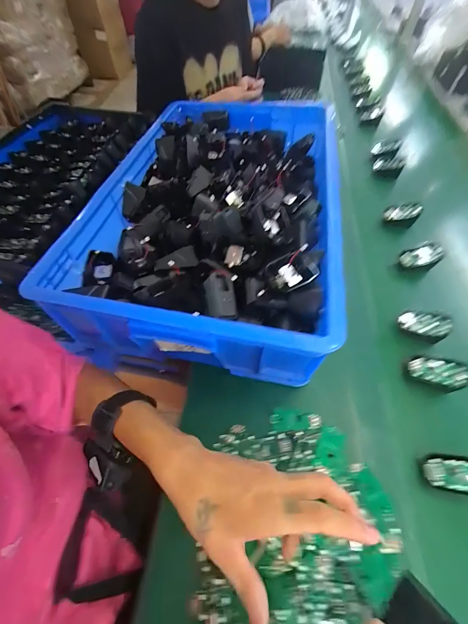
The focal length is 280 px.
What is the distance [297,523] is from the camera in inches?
7.95

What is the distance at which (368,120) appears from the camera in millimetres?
964

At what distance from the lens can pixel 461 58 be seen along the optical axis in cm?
102.9

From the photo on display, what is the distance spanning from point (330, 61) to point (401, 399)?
174.3 cm

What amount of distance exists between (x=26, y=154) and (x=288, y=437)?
0.980 metres

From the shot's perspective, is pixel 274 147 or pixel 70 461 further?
pixel 274 147

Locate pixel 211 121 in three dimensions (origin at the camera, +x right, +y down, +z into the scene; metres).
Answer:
(-0.056, -0.471, 0.682)

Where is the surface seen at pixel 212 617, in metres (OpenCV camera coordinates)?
(-0.021, 0.304, 0.275)

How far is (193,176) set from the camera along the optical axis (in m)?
0.546

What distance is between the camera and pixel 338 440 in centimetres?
37.0

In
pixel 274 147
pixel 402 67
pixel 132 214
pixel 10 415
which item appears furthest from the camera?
pixel 402 67

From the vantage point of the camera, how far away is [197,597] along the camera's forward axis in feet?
0.961

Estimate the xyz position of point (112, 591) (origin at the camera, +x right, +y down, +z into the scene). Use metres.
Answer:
(-0.157, 0.361, 0.357)

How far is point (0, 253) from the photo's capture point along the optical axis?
55.8cm

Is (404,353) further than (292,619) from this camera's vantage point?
Yes

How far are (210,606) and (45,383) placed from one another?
0.941ft

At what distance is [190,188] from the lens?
0.547m

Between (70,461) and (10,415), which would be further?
(70,461)

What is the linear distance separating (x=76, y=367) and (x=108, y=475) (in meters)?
0.131

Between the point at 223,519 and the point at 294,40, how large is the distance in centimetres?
204.6

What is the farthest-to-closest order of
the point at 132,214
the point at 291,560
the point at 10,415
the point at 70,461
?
the point at 132,214 > the point at 70,461 > the point at 291,560 > the point at 10,415

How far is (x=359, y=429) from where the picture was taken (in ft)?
1.516

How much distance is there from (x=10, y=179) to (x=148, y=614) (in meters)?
0.935
